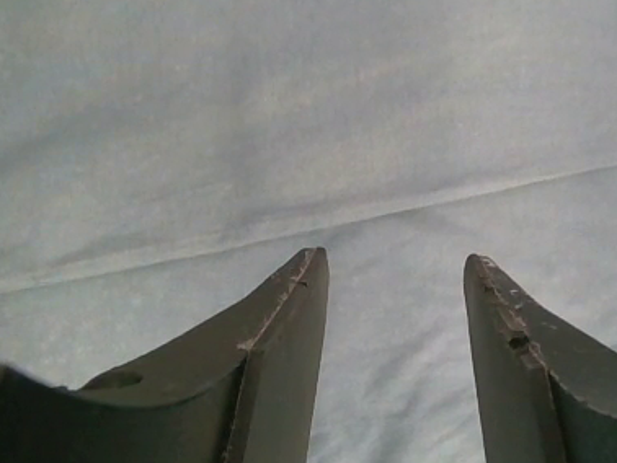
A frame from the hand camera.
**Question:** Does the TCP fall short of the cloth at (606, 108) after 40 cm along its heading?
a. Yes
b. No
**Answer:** b

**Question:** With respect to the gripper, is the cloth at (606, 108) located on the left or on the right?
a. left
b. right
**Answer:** b

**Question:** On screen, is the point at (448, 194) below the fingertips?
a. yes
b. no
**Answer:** b

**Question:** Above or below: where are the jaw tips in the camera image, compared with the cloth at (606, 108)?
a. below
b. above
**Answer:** a

